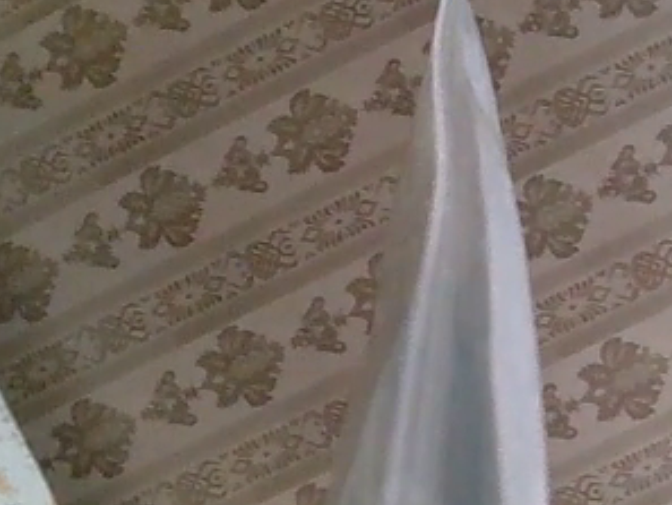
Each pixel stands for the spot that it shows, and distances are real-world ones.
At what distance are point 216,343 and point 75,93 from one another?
22.8 centimetres

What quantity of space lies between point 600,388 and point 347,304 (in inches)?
8.35

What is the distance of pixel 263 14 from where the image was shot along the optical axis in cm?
72.3

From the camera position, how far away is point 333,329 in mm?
705

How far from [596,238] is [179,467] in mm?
381

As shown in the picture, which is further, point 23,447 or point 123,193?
point 123,193

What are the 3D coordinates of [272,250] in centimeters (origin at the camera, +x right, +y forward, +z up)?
(-4.9, 71.3, 0.0)

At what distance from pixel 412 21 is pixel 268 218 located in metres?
0.191

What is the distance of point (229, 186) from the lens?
0.720 meters

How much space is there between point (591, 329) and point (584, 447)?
0.094m

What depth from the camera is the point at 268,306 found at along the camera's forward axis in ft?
2.334

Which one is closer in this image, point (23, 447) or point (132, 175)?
point (23, 447)

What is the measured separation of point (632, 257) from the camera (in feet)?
2.235

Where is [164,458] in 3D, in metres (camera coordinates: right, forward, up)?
(-0.139, 0.715, -0.168)

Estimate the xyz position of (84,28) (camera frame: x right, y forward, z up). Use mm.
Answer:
(-198, 740, 175)

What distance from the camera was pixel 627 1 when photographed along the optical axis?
0.690 meters

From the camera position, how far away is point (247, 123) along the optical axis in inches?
28.38

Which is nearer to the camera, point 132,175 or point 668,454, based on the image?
point 668,454

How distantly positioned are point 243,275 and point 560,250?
252mm

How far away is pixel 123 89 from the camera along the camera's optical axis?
73.4 centimetres

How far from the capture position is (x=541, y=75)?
0.696 meters
